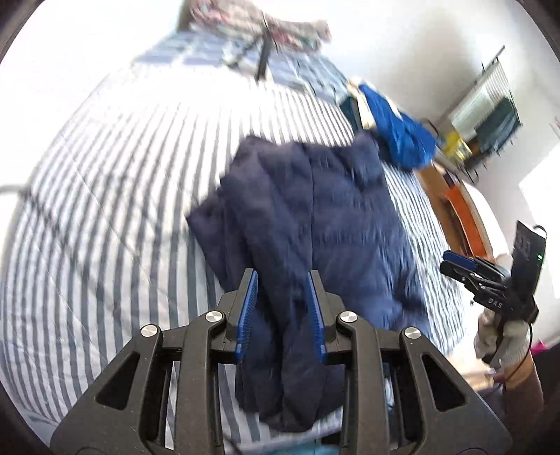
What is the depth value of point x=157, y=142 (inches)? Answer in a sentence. Point x=157, y=142 appears at a camera distance of 12.5 in.
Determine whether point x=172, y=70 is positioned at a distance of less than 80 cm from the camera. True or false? true
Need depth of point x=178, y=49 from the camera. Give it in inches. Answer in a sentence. Measured from the camera, point x=178, y=49 is 22.3 in away.
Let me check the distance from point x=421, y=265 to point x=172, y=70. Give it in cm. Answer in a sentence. Point x=421, y=265 and point x=172, y=70 are 84.9 cm apart.
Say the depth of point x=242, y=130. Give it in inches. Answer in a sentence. Point x=242, y=130 appears at a camera distance of 16.5 in.
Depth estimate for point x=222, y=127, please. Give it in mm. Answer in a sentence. In camera coordinates, point x=222, y=127 has a depth of 402 mm.
